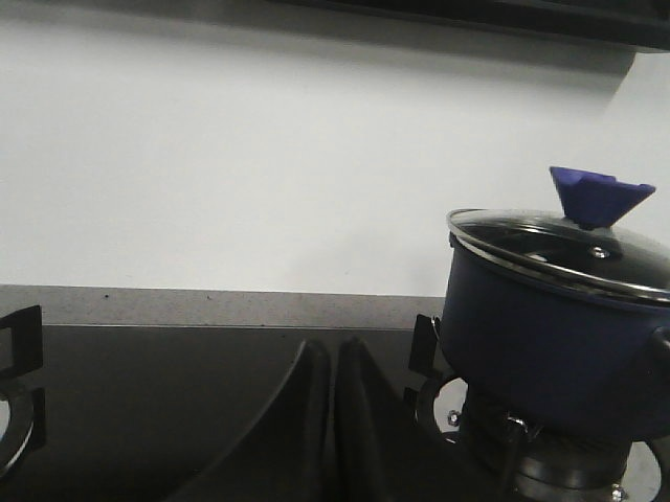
estimated depth of the spot at (x=488, y=263): 30 cm.
farther-by the spot at (x=411, y=227) vs the spot at (x=483, y=229): 26 cm.
farther one between the spot at (x=388, y=429) and the spot at (x=396, y=23): The spot at (x=396, y=23).
camera-to-spot at (x=61, y=306) distance: 50 cm.
